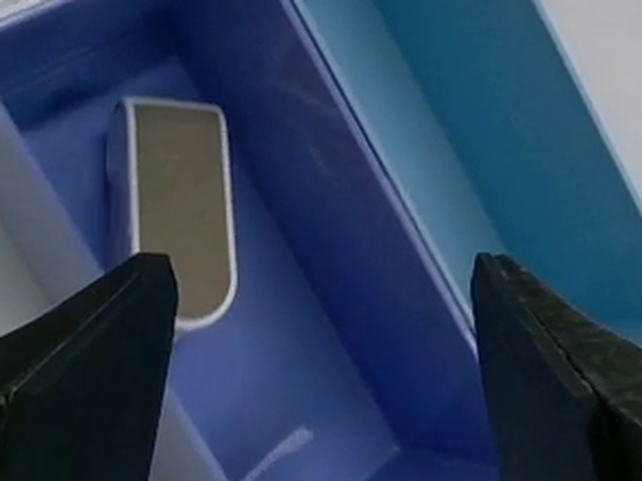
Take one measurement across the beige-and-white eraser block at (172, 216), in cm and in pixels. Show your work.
Real size ≈ 6.1 cm
Edge pixels: (166, 101), (179, 329)
Size in the image = √((179 - 166)² + (329 - 101)²) = 228 px
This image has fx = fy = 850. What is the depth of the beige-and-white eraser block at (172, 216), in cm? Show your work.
Depth = focal length · real size / size in the image = 850 · 6.1 / 228 = 22.7 cm
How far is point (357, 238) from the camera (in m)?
0.235
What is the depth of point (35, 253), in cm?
22.1
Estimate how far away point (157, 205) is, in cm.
21.5
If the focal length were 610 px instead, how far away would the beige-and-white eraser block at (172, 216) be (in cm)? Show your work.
Depth = focal length · real size / size in the image = 610 · 6.1 / 228 = 16.3 cm
